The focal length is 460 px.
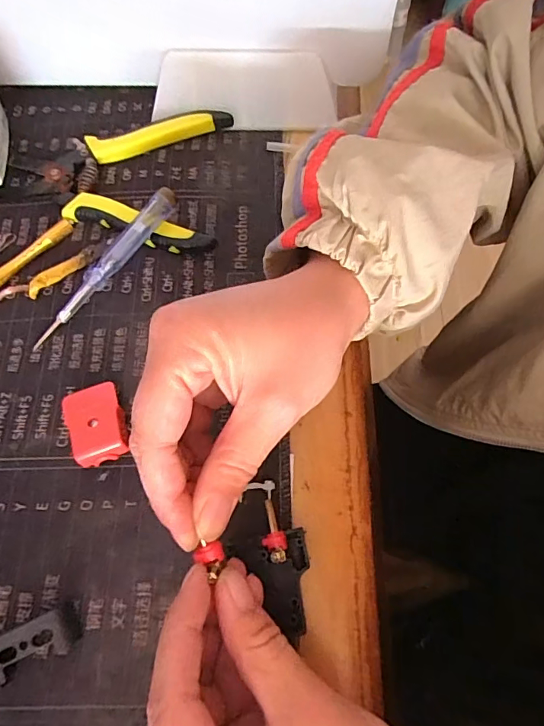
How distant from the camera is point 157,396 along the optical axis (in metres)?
0.17

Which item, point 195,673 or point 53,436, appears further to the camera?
point 53,436

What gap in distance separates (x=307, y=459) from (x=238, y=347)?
0.10 meters

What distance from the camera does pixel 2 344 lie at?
28.3 centimetres

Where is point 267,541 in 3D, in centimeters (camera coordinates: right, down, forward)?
(-0.2, 8.4, 22.1)

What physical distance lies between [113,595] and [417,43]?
14.16 inches

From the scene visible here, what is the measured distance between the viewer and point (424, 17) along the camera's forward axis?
138.7 cm

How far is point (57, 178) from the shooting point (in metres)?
0.32

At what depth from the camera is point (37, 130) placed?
0.35 metres

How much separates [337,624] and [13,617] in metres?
0.16

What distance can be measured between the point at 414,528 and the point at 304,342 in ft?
1.41

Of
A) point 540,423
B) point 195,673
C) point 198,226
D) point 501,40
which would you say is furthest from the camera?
point 198,226

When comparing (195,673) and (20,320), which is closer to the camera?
(195,673)

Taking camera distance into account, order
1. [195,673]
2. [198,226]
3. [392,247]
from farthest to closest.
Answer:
[198,226]
[392,247]
[195,673]

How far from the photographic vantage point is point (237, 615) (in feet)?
0.58

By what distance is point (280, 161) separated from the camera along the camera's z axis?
1.076 feet

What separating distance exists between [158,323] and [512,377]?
0.747 ft

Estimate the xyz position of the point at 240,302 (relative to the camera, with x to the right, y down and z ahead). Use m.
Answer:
(-0.013, -0.024, 0.185)

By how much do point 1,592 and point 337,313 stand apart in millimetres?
212

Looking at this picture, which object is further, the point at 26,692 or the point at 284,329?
the point at 26,692

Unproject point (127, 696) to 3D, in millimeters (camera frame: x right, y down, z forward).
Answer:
(-65, 150, 215)

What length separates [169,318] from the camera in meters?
0.18

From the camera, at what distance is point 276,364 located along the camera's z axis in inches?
7.19
